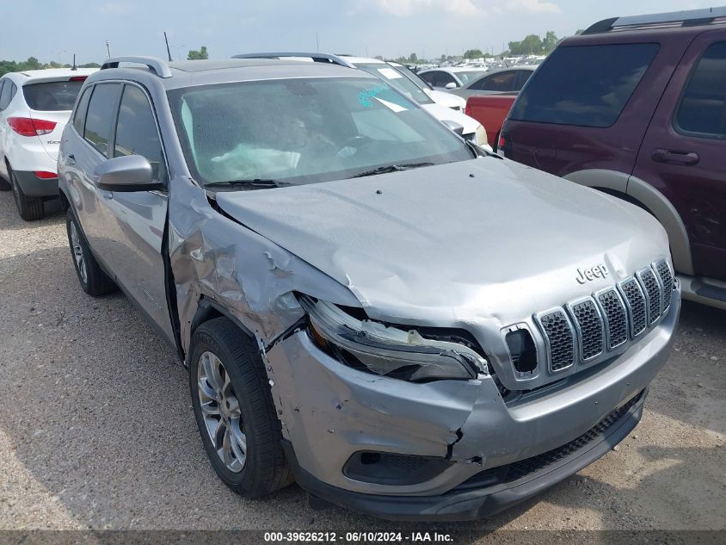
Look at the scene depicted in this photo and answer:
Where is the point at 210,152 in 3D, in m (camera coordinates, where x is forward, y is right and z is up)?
(3.09, -0.75, 0.58)

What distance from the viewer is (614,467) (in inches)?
116

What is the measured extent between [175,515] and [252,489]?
41cm

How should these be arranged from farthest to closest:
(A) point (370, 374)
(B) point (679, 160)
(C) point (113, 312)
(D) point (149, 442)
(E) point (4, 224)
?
1. (E) point (4, 224)
2. (C) point (113, 312)
3. (B) point (679, 160)
4. (D) point (149, 442)
5. (A) point (370, 374)

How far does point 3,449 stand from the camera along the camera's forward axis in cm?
329

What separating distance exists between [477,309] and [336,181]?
1.25 metres

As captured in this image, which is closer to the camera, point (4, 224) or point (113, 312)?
point (113, 312)

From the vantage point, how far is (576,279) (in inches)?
89.8

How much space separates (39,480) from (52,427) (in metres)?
0.48

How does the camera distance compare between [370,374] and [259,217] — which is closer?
[370,374]

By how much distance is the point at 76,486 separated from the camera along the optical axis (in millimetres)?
2972

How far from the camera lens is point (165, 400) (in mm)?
3677

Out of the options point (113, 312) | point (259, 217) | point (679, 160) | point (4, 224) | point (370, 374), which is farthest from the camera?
point (4, 224)

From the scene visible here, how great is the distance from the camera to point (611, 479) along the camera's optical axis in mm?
2870

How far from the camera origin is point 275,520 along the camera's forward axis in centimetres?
269

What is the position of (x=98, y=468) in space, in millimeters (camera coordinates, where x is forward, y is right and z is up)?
(3085, -1290, -956)

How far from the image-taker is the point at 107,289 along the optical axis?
204 inches

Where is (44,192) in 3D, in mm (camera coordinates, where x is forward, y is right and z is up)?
(7584, -3820, 959)

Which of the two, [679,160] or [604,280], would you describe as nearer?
[604,280]

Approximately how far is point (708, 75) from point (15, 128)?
7239 mm

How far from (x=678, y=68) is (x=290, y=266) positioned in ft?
10.7

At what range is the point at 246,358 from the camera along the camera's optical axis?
8.12 ft

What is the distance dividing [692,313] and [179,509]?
3702mm
